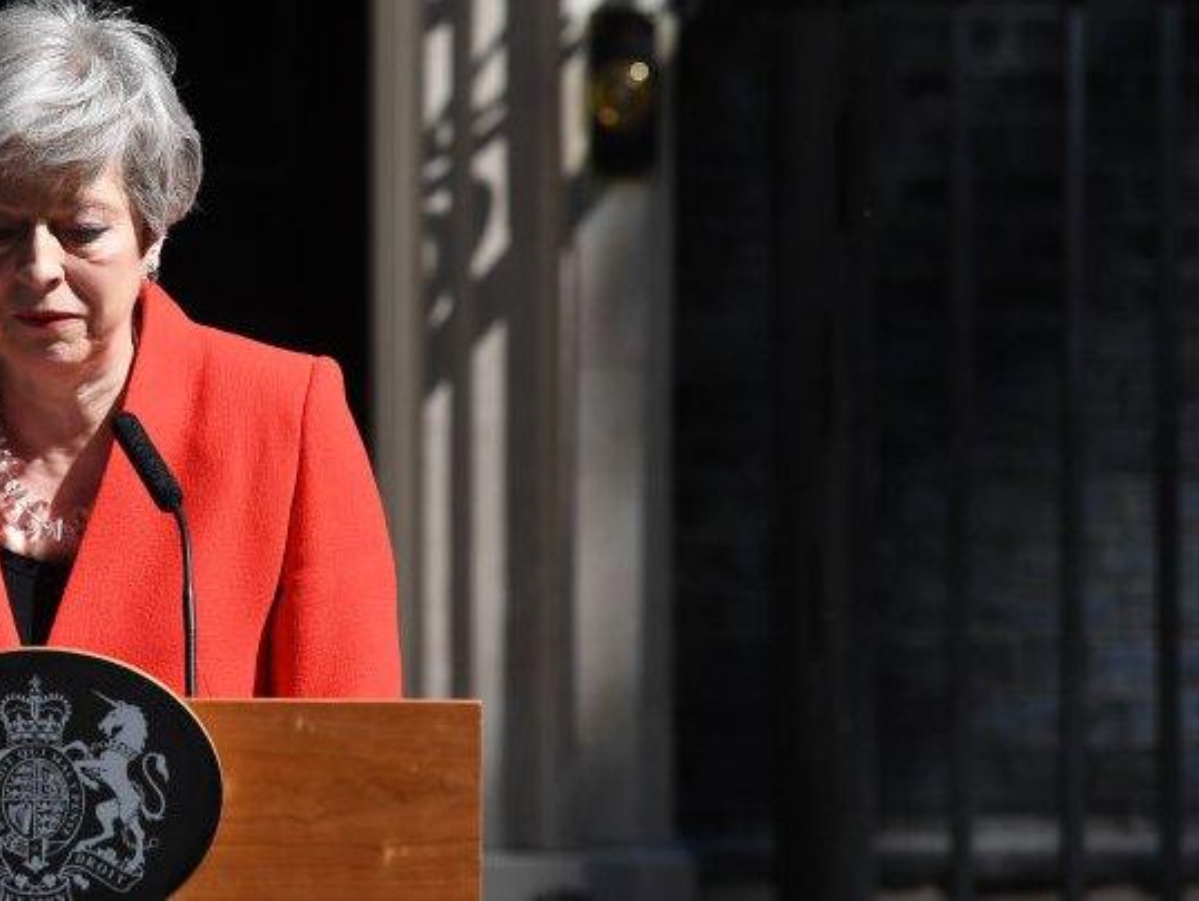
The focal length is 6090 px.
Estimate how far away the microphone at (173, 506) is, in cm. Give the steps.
Opposite edges: (122, 410), (198, 689)
Physical span across the view ≈ 27.6 cm
Span in the image = √((198 − 122)² + (689 − 410)²) = 289 px
Distance from the camera = focal length × physical span ÷ span in the image = 6090 × 27.6 ÷ 289 = 581.6 cm
